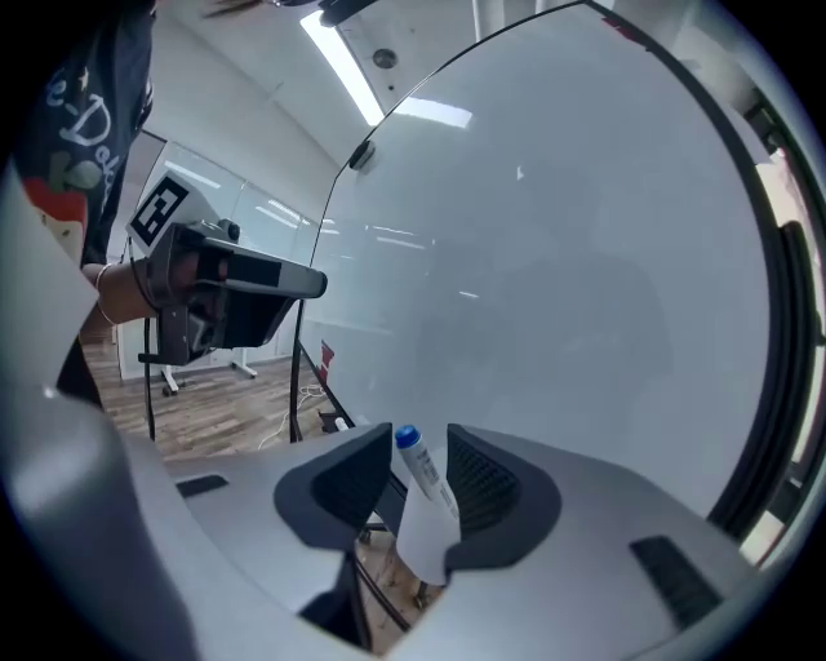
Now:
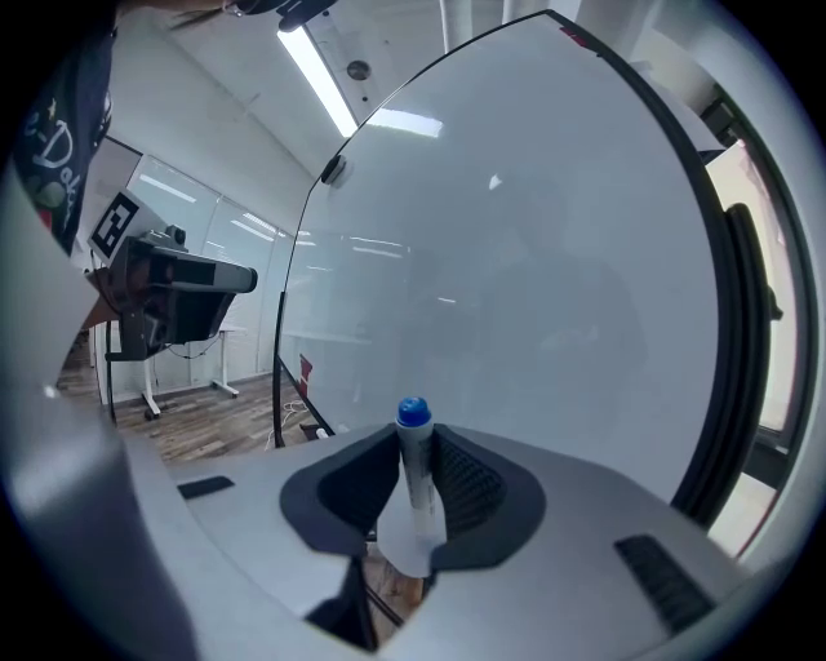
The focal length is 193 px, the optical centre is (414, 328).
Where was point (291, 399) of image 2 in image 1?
[308, 383]
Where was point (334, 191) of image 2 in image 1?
[362, 178]
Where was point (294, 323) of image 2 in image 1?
[316, 309]
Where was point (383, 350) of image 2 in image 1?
[404, 342]
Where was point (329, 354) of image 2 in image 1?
[350, 342]
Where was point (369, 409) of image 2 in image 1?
[386, 400]
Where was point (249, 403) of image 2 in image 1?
[267, 384]
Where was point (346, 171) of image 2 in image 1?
[375, 157]
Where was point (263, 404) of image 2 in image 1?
[281, 386]
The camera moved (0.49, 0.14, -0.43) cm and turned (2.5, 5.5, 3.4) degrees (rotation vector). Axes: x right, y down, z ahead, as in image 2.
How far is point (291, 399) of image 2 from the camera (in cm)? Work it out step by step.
Same point in image 1: (308, 383)
Lens distortion: too large to triangulate
Depth ~ 194.1 cm
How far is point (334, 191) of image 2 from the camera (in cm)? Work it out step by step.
Same point in image 1: (362, 178)
Lens distortion: too large to triangulate
Depth ~ 50.3 cm
